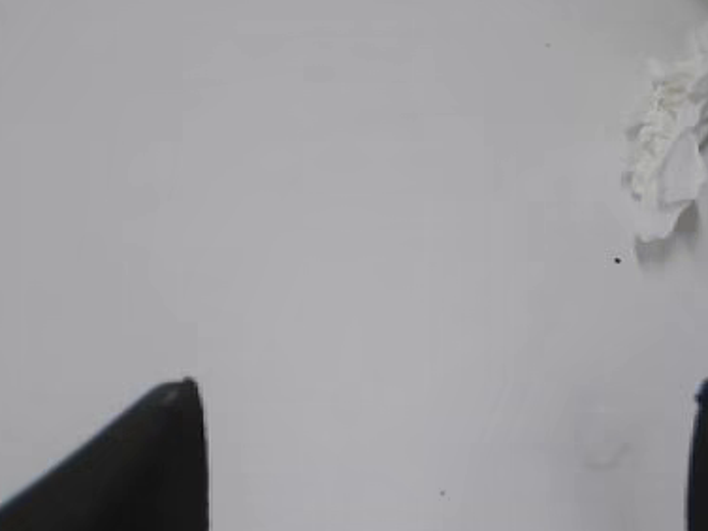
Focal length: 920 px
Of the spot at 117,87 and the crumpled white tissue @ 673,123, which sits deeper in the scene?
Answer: It would be the spot at 117,87.
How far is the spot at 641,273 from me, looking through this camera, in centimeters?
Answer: It's roughly 36.3 cm from the lens.
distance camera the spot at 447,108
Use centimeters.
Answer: About 40.7 cm from the camera.
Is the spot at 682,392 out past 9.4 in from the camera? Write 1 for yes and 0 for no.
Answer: 1
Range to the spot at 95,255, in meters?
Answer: Its depth is about 0.392 m.
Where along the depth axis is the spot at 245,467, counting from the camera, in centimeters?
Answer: Close to 34.7 cm.
